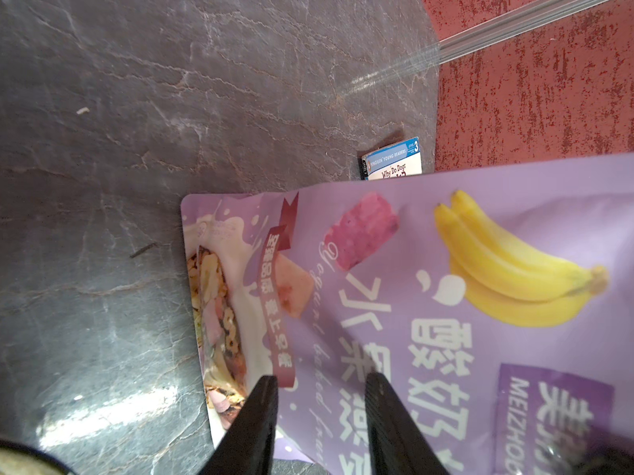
### How far does the camera sit from the spot at x=73, y=385, in mm? A rough figure will do. Digits only.
133

### Length of the straight line joining the spot at x=377, y=456 and the spot at x=621, y=338, in mm? A rough figure will do. Digits only.
70

### Depth ordering question: the spot at x=62, y=170 in front of the spot at x=619, y=132 relative to the camera?
Yes.

### If I'm looking through this camera, how far away is the spot at x=377, y=456, in mm? A rough figure will do. Digits only.
83

### Depth to the spot at x=621, y=338, please. I need it in mm. A rough figure will do. Digits only.
60

### At what distance from the camera does the spot at x=116, y=413 appear, in mm? A rough figure will do. Digits only.
147

